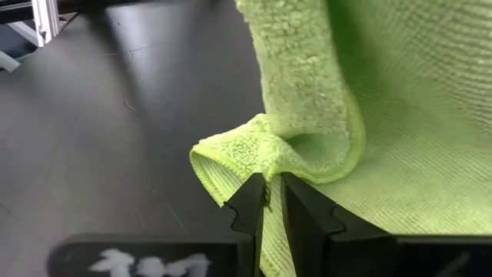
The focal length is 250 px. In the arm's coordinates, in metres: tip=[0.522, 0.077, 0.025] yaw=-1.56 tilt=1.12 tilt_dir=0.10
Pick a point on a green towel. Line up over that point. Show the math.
Green towel: at (254, 154)
Going straight down, the gripper lands at: (271, 182)
Error right in the picture ~ -0.006 m
Error up in the picture ~ 0.012 m
Picture right, in the arm's axes = (cos(yaw), sin(yaw)) = (cos(-1.56), sin(-1.56)) = (0.011, -1.000)
Picture up, in the arm's axes = (-sin(yaw), cos(yaw)) = (1.000, 0.011)
Move = error right * picture right + error up * picture up = -0.006 * (0.011, -1.000) + 0.012 * (1.000, 0.011) = (0.012, 0.006) m
Goal = tip + move = (0.522, 0.077) + (0.012, 0.006) = (0.534, 0.083) m
Length of the move = sqrt(0.012**2 + 0.006**2) = 0.013 m
Lined up already (within 0.02 m)? 0.013 < 0.02, so yes
